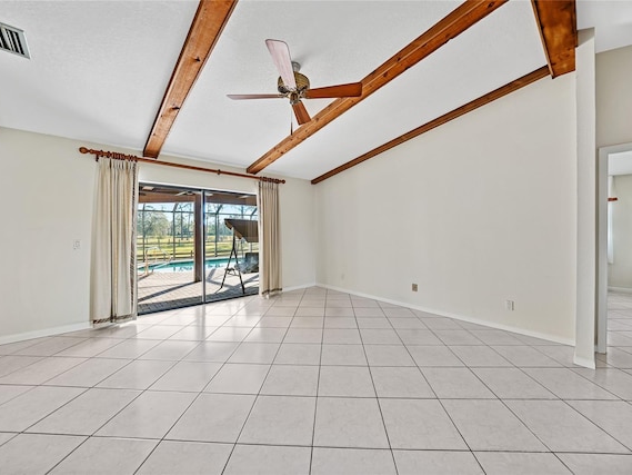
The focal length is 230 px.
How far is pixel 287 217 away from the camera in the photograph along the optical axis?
5.28 m

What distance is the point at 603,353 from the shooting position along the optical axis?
2.23m

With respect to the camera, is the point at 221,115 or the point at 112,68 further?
the point at 221,115

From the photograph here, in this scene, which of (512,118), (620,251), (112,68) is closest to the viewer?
(112,68)

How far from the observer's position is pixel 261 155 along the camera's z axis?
4.13m

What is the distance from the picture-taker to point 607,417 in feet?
4.84

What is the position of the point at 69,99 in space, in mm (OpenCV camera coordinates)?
(-2493, -1397, 2445)

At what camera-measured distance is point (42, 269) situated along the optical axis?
3024 millimetres

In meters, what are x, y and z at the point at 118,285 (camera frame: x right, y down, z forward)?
(-2.76, 0.67, 3.37)

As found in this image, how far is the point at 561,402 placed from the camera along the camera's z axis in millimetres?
1627

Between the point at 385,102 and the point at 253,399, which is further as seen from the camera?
the point at 385,102

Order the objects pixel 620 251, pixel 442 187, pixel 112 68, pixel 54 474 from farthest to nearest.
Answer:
pixel 620 251
pixel 442 187
pixel 112 68
pixel 54 474

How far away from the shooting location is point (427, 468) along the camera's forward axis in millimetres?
1211

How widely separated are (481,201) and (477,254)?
69cm

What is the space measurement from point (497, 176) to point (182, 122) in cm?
398

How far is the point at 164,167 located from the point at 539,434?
5.08 metres

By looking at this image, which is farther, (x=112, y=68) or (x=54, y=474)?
(x=112, y=68)

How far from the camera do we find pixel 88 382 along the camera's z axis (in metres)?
2.06

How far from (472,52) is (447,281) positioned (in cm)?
272

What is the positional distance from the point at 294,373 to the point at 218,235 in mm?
3278

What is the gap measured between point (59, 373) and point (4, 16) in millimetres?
2768

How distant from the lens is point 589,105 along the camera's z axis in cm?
200

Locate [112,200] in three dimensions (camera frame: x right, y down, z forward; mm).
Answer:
(-2819, -510, 3342)
